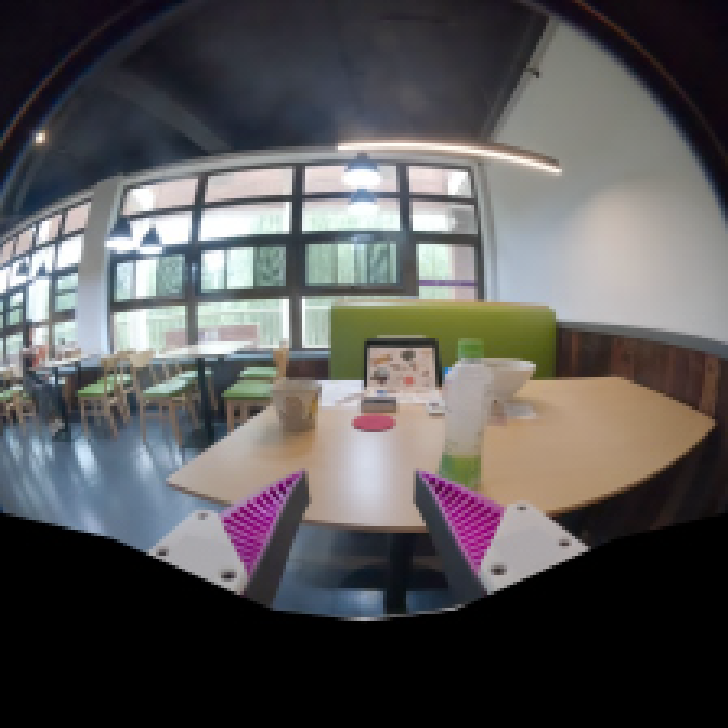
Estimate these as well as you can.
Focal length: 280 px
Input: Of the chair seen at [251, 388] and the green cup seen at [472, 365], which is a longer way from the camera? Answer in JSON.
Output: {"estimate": "chair"}
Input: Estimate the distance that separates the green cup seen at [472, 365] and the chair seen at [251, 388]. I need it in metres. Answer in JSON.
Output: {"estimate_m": 1.948}
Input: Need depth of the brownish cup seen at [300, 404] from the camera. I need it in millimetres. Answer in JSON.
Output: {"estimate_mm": 522}
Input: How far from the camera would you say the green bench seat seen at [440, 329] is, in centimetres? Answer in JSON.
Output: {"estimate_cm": 143.5}
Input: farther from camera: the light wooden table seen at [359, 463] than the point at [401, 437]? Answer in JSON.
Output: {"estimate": false}
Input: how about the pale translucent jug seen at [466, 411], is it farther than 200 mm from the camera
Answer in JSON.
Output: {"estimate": true}
